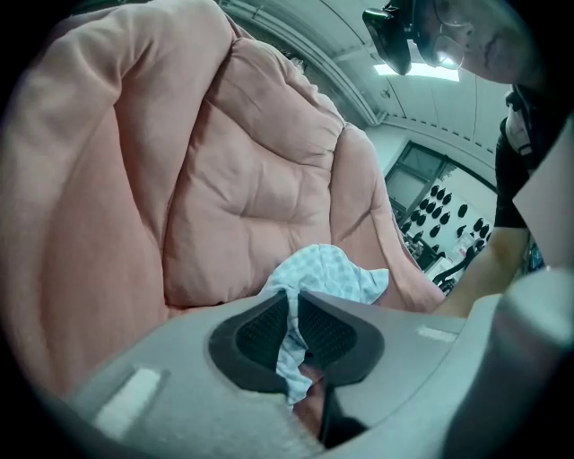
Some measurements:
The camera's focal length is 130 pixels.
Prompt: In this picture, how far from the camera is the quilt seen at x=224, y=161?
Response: ~0.195 m.

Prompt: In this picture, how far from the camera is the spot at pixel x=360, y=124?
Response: ~2.735 m.

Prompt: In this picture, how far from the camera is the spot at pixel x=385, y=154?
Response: ~2.474 m.

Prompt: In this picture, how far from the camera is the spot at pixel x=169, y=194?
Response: ~0.125 m.

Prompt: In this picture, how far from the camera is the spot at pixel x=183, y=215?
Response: ~0.153 m.

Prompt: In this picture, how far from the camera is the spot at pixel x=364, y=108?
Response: ~2.188 m.

